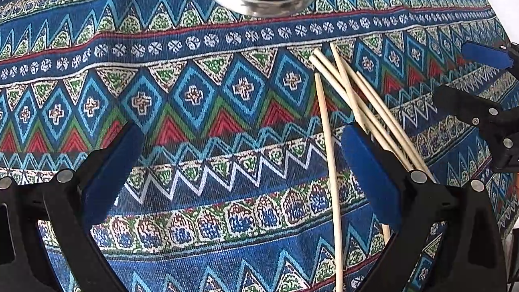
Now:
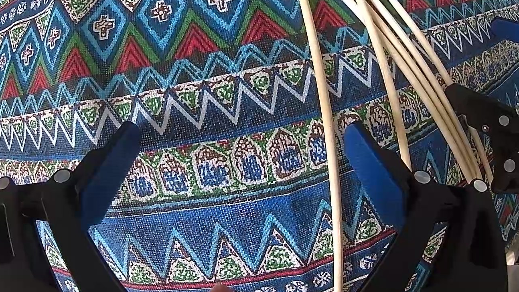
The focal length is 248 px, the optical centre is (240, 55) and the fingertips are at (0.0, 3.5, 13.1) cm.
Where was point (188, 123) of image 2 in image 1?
[221, 187]
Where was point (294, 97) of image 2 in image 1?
[299, 165]
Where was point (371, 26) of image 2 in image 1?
[355, 108]
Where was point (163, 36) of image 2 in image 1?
[197, 117]
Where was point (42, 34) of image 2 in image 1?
[74, 98]
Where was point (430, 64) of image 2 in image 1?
[400, 134]
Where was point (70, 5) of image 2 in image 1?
[107, 78]
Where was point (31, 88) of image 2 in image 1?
[64, 148]
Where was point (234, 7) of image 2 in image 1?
[254, 96]
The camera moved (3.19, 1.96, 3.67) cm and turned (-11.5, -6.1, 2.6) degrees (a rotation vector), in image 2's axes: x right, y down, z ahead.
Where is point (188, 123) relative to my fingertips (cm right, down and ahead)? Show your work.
Same point in image 1: (221, 187)
Lens distortion: large, but it mostly cancels out here
With the camera's turn undone = (221, 187) rotated by (11.5, 6.1, -2.6) degrees = (252, 129)
Shift in x = 252 - 188 = 64 px
Pixels from centre = 252 - 240 = 12 px
Depth = (focal length × move right - pixels from centre × move ahead) / shift = (248 × 3.19 - 12 × 3.67) / 64 = (791.12 - 44.04) / 64 = 747.08 / 64 = 11.7 cm
Right of the camera ≈ -2.5 cm
Down from the camera ≈ 3.4 cm
From the fingertips = (right, down, depth) - fingertips = (-2.5, 3.4, 11.7) - (0.0, 3.5, 13.1) = (-2.5, -0.1, -1.4) cm
Between the fingers? maybe
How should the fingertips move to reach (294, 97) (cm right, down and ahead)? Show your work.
Same point in image 1: (299, 165)
Lens distortion: too large to triangulate
Depth ≈ 11.8 cm
Right of the camera = (x - centre x) × depth / focal length = (294 - 240) × 11.8 / 248 = 2.6 cm
Down from the camera = (y - centre y) × depth / focal length = (97 - 55) × 11.8 / 248 = 2.0 cm
From the fingertips = (right, down, depth) - fingertips = (2.6, 2.0, 11.8) - (0.0, 3.5, 13.1) = (2.6, -1.5, -1.3) cm
Between the fingers? maybe
